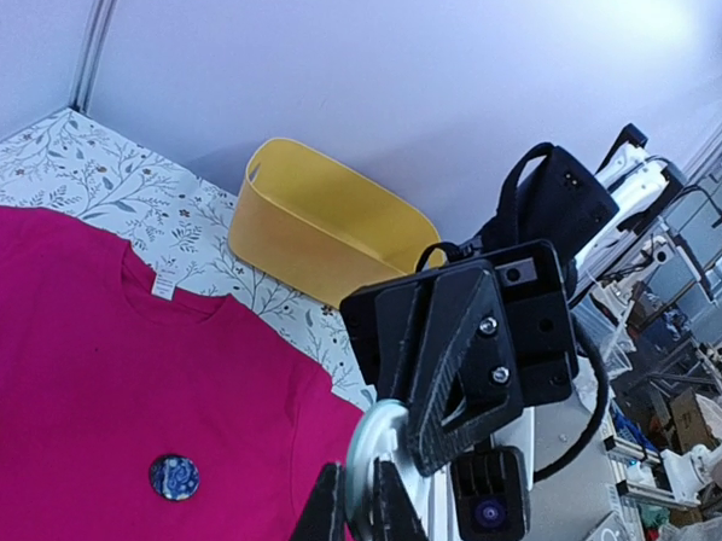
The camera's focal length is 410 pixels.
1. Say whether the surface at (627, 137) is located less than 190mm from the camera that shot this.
Nope.
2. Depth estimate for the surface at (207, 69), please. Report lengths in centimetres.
58.3cm.
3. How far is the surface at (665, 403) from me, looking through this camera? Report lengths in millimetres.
2665mm.
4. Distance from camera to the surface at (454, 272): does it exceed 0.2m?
Nope.
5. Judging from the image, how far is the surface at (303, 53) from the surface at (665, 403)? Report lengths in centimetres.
366.2cm.
